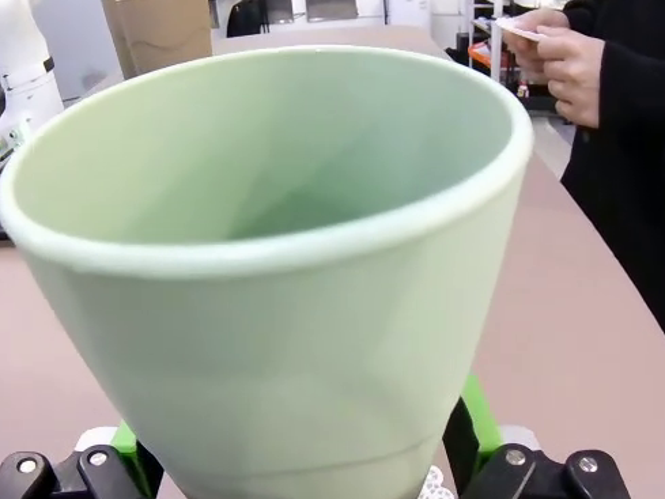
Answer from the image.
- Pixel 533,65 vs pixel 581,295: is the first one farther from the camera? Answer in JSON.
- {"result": true}
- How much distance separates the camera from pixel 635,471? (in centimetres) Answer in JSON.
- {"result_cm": 17.0}
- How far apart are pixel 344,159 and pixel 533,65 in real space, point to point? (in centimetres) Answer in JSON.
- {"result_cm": 38.3}
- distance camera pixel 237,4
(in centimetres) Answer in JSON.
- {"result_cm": 355.0}
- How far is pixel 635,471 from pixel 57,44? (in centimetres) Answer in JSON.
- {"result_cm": 458.8}
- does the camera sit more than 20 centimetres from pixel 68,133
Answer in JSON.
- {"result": false}
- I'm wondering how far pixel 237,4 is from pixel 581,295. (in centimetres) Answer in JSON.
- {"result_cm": 393.7}
